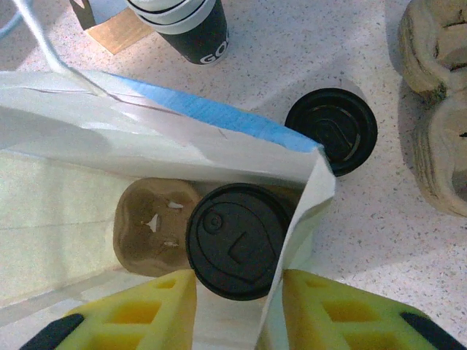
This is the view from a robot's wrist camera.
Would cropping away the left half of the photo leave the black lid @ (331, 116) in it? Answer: yes
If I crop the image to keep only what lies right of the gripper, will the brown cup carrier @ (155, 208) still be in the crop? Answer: no
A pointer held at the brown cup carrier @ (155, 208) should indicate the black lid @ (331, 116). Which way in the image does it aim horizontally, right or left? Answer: right
